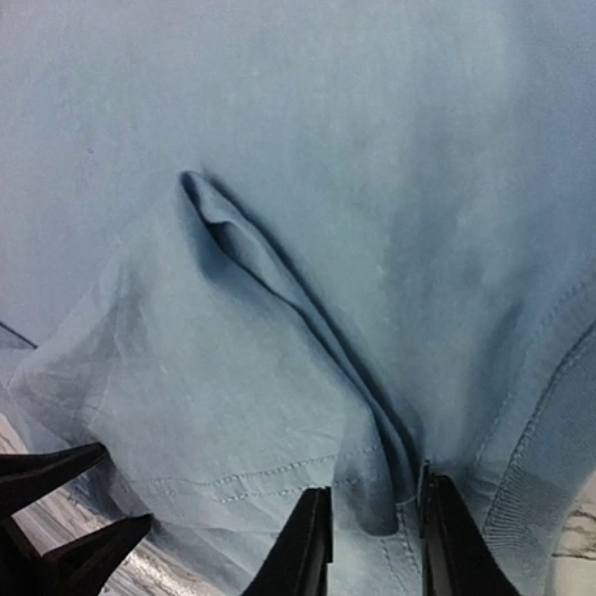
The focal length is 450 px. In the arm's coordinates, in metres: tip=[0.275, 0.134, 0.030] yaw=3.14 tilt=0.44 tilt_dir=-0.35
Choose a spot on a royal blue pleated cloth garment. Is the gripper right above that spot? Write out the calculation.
Royal blue pleated cloth garment: at (298, 230)
Where the gripper would land: (384, 473)
Error right in the image ≈ -0.023 m
Error up in the image ≈ 0.058 m
Image right, in the arm's axes = (cos(yaw), sin(yaw)) = (cos(3.14), sin(3.14)) = (-1.000, 0.002)
Image up, in the arm's axes = (-sin(yaw), cos(yaw)) = (-0.002, -1.000)
Move = error right × image right + error up × image up = -0.023 × (-1.000, 0.002) + 0.058 × (-0.002, -1.000) = (0.023, -0.058) m
New position = tip + move = (0.275, 0.134) + (0.023, -0.058) = (0.298, 0.076) m
Distance to move = √(0.023² + (-0.058)²) = 0.062 m
Lined up (within 0.02 m)? 0.062 ≥ 0.02, so no
